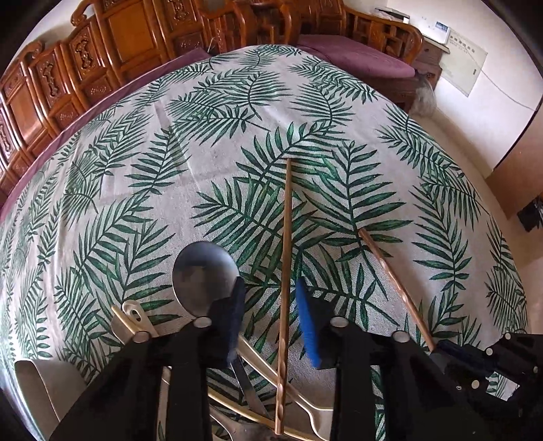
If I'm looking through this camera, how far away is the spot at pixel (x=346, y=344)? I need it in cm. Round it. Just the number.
6
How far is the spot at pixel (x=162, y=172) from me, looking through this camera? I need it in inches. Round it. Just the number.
7
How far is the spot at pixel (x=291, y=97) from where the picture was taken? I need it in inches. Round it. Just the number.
9
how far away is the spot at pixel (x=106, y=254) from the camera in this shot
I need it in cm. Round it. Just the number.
15
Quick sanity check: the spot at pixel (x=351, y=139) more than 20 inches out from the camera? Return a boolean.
False
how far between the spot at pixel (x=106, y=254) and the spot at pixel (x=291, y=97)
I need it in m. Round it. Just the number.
0.28
